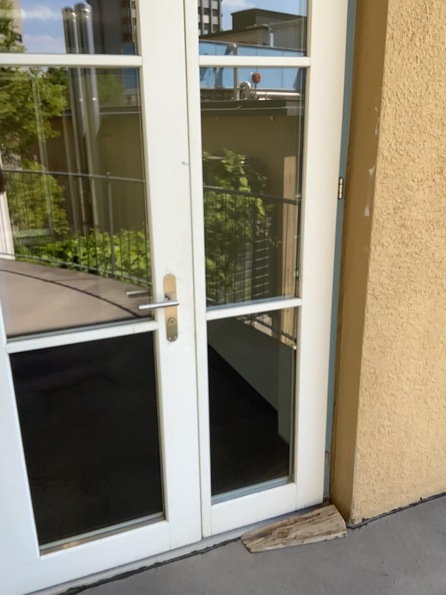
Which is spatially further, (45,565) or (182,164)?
(45,565)

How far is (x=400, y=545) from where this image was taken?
206 centimetres

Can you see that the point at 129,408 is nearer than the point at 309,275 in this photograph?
No

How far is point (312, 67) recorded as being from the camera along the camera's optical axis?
169 centimetres

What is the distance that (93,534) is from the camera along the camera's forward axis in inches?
76.3

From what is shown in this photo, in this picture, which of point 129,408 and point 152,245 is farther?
point 129,408

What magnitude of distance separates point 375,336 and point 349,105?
79 centimetres

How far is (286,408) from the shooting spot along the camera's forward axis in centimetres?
216

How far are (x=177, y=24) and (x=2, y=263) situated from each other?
844mm

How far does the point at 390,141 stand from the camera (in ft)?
5.63

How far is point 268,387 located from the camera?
3010mm

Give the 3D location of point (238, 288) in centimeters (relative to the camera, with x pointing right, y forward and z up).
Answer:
(8, 295, 5)

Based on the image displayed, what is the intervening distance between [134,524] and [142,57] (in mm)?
1572

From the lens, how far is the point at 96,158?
4.62m

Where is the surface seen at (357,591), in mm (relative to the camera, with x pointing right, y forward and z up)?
(460, 1869, -1002)

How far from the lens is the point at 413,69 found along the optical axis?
66.6 inches

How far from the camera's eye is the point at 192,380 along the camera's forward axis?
6.06 feet

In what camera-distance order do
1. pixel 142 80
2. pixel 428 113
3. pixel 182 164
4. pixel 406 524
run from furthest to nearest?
pixel 406 524, pixel 428 113, pixel 182 164, pixel 142 80

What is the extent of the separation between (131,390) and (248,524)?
127cm

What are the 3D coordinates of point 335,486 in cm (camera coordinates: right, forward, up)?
(45, 219, -76)

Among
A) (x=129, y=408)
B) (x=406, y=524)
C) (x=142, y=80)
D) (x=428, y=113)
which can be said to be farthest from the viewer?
(x=129, y=408)

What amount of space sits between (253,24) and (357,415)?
180cm

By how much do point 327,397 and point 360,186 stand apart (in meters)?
0.84
